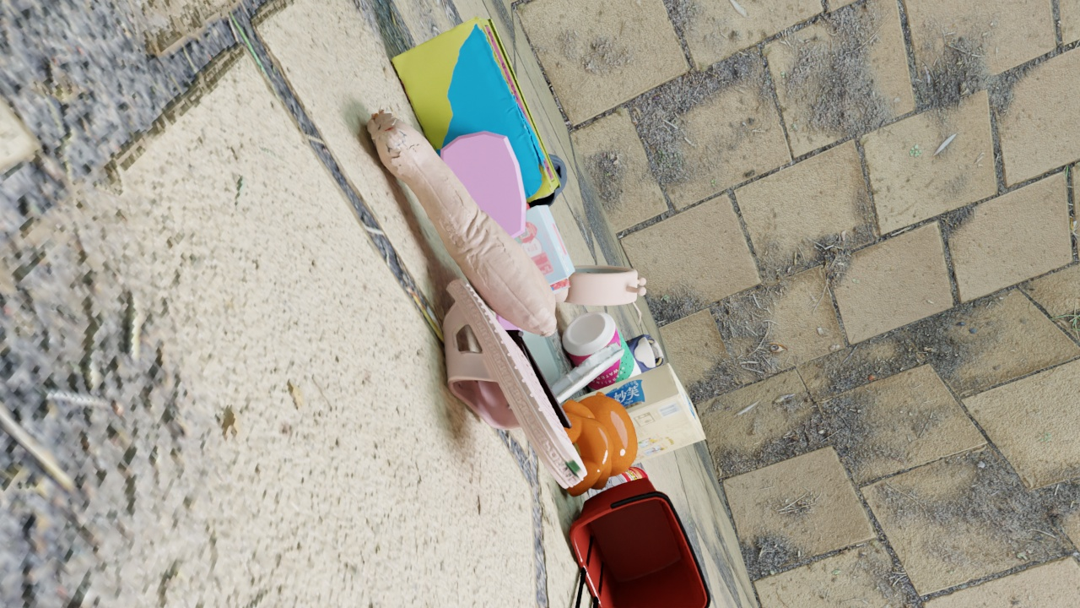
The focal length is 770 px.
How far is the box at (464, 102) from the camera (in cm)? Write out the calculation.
Edges: (452, 28), (530, 202)
Actual size across the view ≈ 23.1 cm
Size in the image = √((530 − 452)² + (202 − 28)²) = 191 px
Depth = focal length × actual size ÷ size in the image = 770 × 23.1 ÷ 191 = 93.1 cm
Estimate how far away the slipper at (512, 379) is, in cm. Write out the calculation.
Edges: (447, 289), (586, 475)
Actual size across the view ≈ 20.3 cm
Size in the image = √((586 − 447)² + (475 − 289)²) = 232 px
Depth = focal length × actual size ÷ size in the image = 770 × 20.3 ÷ 232 = 67.4 cm
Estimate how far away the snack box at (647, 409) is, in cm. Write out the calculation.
Edges: (580, 398), (668, 364)
Actual size across the view ≈ 13.8 cm
Size in the image = √((668 − 580)² + (398 − 364)²) = 94 px
Depth = focal length × actual size ÷ size in the image = 770 × 13.8 ÷ 94 = 113.0 cm
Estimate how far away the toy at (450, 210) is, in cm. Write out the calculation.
Edges: (373, 113), (551, 335)
Actual size across the view ≈ 28.0 cm
Size in the image = √((551 − 373)² + (335 − 113)²) = 285 px
Depth = focal length × actual size ÷ size in the image = 770 × 28.0 ÷ 285 = 75.6 cm
